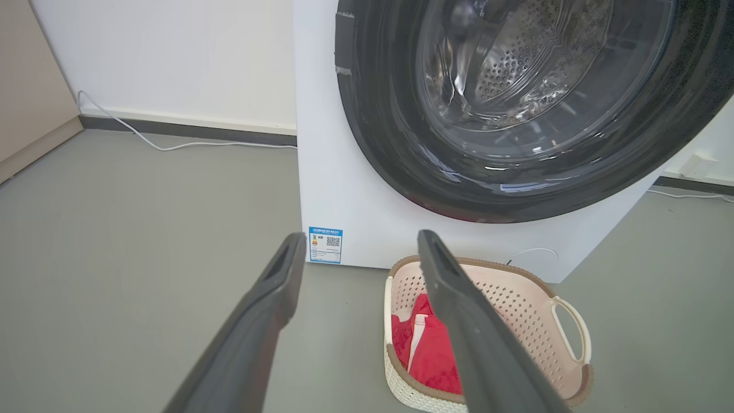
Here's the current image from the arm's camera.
Figure out whether the spot at (651, 218) or the spot at (520, 199) is nearer the camera. the spot at (520, 199)
Tell me the distance between the camera and the spot at (152, 316). 52.7 centimetres
Give me the depth of the spot at (661, 370). 51.6 centimetres
